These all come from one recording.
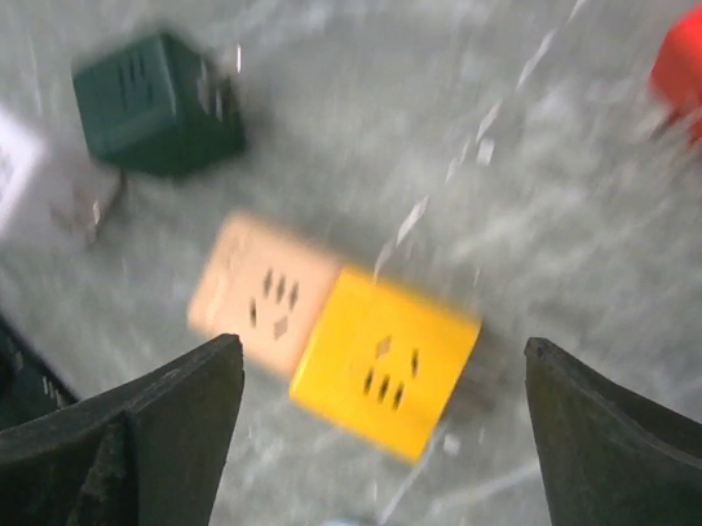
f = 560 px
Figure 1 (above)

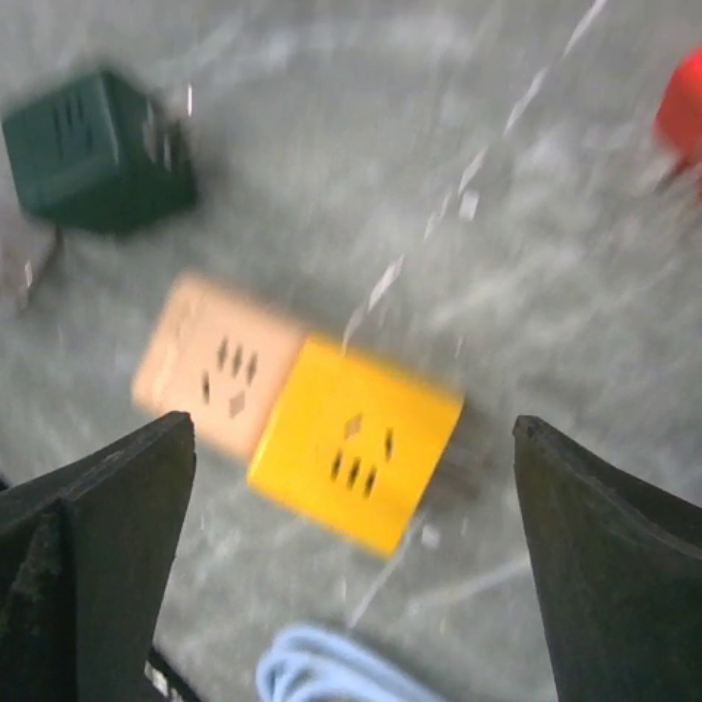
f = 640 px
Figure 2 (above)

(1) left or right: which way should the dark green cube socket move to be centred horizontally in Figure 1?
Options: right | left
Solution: right
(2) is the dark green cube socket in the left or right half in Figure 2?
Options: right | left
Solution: left
